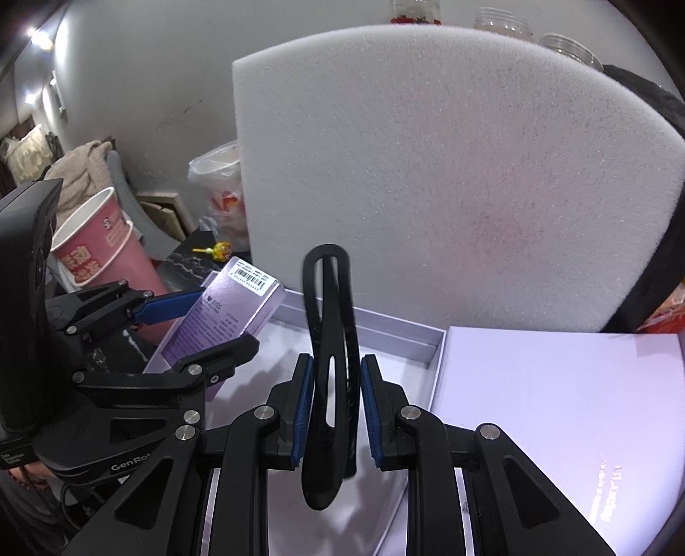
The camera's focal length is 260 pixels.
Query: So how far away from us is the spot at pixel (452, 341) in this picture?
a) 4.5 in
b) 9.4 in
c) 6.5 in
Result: c
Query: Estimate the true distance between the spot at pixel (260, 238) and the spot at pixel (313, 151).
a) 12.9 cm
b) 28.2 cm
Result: a
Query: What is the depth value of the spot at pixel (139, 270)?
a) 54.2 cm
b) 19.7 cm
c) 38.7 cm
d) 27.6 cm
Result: b
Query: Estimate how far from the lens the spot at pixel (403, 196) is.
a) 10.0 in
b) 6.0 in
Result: b
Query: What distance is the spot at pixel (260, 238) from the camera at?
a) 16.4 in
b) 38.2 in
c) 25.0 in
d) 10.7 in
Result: d
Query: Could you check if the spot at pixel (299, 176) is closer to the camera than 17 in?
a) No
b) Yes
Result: b
